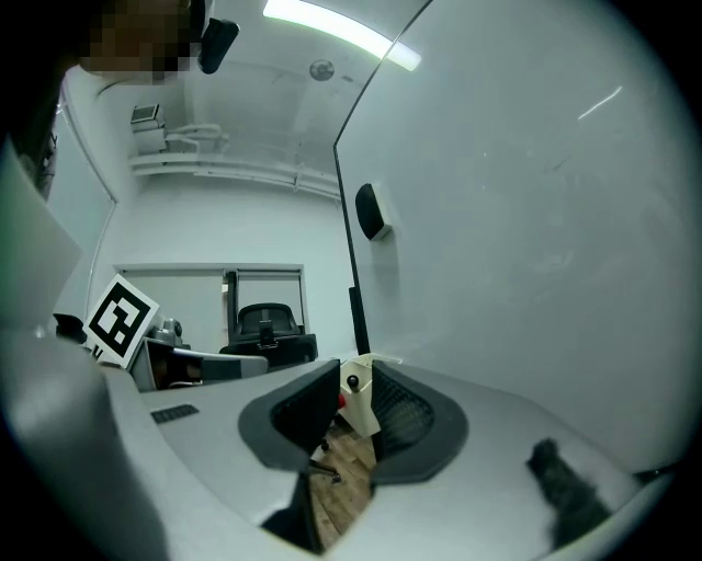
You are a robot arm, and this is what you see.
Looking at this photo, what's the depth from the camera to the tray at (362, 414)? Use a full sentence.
The camera sees the tray at (362, 414) at a depth of 0.207 metres.
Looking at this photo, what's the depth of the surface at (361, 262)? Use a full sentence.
The camera sees the surface at (361, 262) at a depth of 0.386 metres.
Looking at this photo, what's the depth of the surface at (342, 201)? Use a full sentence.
The camera sees the surface at (342, 201) at a depth of 0.478 metres.
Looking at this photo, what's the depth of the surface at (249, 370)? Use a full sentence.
The camera sees the surface at (249, 370) at a depth of 0.148 metres.
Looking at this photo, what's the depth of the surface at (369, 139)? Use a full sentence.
The camera sees the surface at (369, 139) at a depth of 0.334 metres.
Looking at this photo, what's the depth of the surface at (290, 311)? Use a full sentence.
The camera sees the surface at (290, 311) at a depth of 0.905 metres.
